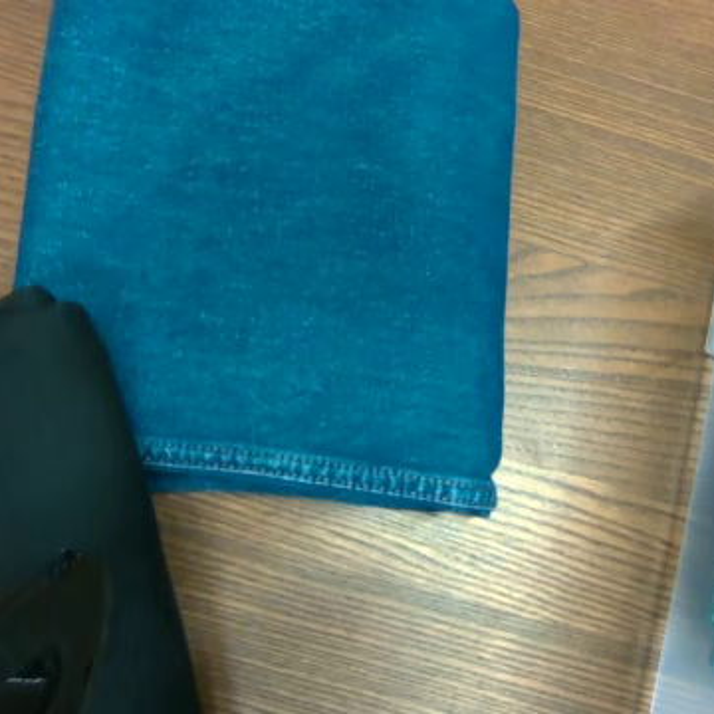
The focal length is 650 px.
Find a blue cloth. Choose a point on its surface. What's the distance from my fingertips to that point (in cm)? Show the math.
Where the fingertips would meet: pixel (406, 586), depth ≈ 9.5 cm
Blue cloth: pixel (272, 177), depth ≈ 29.3 cm
Forward = object depth - fingertip depth = 29.3 - 9.5 = 19.8 cm
Right of the fingertips ≈ -6.3 cm
Down from the fingertips ≈ -11.6 cm
Straight-line distance = √(forward² + right² + down²) = √(19.8² + (-6.3)² + (-11.6)²) = 23.8 cm
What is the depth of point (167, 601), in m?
0.25
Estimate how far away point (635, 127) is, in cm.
39.3
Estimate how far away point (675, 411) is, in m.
0.35
